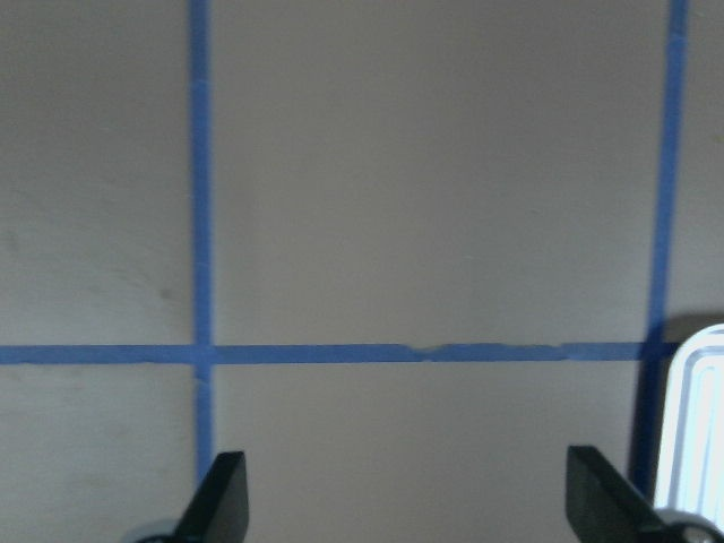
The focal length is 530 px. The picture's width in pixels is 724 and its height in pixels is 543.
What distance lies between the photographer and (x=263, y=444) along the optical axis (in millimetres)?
281

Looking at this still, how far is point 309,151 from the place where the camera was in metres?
0.263

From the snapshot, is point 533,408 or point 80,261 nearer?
point 80,261

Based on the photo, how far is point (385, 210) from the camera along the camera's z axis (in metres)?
0.269

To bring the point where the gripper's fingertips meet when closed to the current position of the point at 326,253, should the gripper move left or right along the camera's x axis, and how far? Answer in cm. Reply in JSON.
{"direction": "left", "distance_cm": 3.1}

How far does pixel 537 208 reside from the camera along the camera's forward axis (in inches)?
10.74

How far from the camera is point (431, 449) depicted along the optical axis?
0.286 m

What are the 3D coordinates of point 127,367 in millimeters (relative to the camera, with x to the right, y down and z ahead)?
(-123, 50, 273)

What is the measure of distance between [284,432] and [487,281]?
134 mm

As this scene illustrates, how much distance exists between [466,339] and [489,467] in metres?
0.074

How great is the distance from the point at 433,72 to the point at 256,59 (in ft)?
0.287

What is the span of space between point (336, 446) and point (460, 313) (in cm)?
9.8

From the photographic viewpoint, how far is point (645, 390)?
0.288 m

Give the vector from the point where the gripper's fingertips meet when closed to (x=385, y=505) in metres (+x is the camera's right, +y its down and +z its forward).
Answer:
(0.000, 0.071, 0.129)

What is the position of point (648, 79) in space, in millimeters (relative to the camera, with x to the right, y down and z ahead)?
(145, -98, 267)

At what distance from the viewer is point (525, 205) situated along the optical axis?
0.272 metres

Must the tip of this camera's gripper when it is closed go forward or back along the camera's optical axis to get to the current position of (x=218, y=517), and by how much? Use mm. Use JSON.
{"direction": "back", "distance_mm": 42}

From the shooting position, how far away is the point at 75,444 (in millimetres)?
277

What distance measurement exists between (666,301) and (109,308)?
29.3cm

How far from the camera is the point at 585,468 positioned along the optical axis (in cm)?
13.2

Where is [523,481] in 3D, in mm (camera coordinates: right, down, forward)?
(88, 116, 291)

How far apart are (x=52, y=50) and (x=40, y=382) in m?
0.167

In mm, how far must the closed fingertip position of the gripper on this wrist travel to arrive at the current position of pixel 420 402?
124
